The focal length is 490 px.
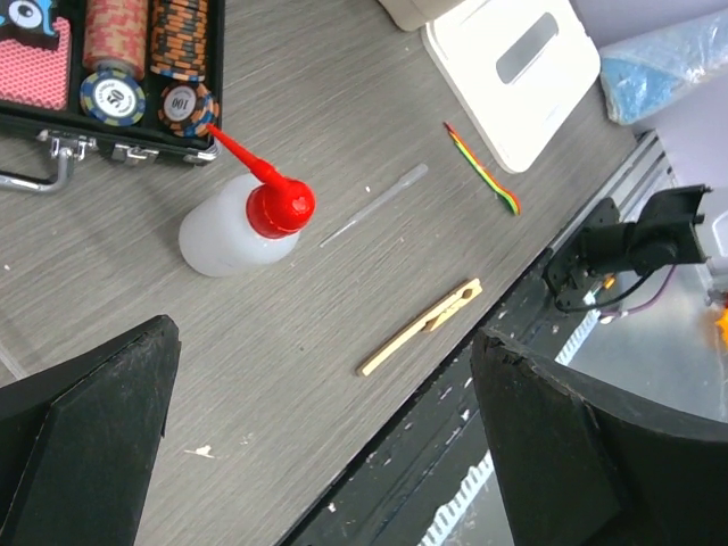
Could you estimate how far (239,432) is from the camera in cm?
38.5

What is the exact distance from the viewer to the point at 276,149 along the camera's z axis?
0.43m

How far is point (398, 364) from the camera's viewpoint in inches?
18.99

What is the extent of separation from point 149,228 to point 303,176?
0.474 feet

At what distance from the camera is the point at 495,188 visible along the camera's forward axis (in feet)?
1.93

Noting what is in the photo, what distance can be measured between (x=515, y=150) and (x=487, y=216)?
95mm

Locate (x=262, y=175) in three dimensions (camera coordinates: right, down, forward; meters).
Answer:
(-0.055, -0.053, 0.264)

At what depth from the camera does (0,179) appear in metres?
0.30

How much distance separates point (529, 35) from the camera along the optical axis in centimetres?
64.2

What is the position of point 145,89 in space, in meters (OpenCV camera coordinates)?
(-0.159, -0.133, 0.346)

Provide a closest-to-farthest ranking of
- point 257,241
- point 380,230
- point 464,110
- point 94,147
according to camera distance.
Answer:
point 257,241 → point 94,147 → point 380,230 → point 464,110

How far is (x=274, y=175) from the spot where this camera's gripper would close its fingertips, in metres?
0.14

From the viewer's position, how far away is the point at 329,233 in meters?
0.45

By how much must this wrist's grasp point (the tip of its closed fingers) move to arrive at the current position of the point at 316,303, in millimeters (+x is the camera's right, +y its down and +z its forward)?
(-30, 8, 288)

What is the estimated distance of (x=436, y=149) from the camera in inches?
21.38

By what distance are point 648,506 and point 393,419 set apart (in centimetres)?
42.6

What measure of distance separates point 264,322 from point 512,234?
337mm

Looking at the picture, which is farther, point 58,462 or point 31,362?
point 31,362

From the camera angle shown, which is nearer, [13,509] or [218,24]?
[13,509]

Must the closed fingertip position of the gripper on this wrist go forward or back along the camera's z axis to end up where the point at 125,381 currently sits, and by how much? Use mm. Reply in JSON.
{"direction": "back", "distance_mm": 43}

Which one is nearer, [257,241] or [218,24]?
[257,241]

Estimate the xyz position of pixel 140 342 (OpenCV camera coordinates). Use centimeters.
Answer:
(-5.4, 1.7, 11.6)

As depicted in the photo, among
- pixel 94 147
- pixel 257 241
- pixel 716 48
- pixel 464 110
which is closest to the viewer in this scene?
pixel 257 241

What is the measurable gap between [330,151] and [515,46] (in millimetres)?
321

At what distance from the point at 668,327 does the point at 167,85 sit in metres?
0.79

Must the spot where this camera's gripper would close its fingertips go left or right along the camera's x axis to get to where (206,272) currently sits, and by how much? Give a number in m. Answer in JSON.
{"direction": "left", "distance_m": 0.108}

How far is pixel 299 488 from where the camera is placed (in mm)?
410
